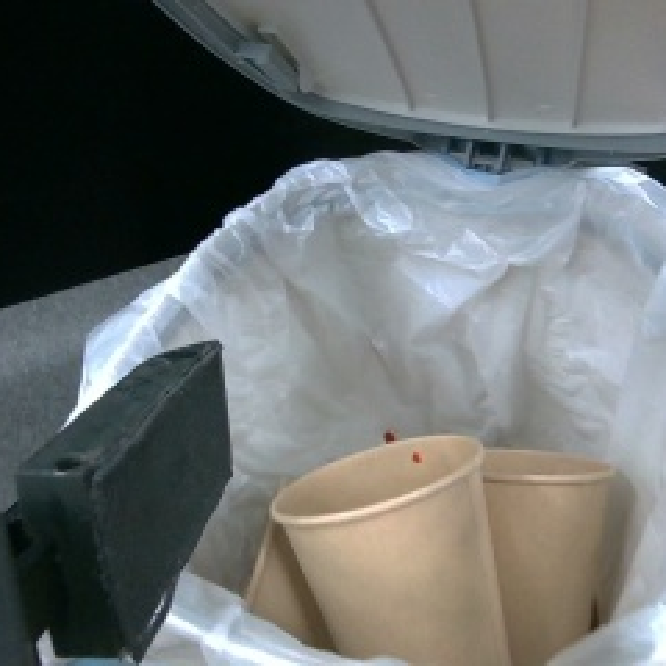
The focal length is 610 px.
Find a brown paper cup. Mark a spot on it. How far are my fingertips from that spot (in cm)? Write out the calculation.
Where the fingertips would meet: pixel (465, 367), depth ≈ 11.2 cm
Brown paper cup: pixel (384, 514), depth ≈ 17.3 cm
Ahead = object depth - fingertip depth = 17.3 - 11.2 = 6.1 cm
Right of the fingertips ≈ -1.8 cm
Down from the fingertips ≈ 4.6 cm
Distance = √(ahead² + right² + down²) = √(6.1² + (-1.8)² + 4.6²) = 7.8 cm
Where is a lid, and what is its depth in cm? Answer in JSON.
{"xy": [603, 81], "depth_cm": 19.8}
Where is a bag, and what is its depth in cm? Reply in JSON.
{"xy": [428, 298], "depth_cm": 28.2}
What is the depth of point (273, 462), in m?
0.28
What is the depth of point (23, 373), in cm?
133.2
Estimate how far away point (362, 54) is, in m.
0.21
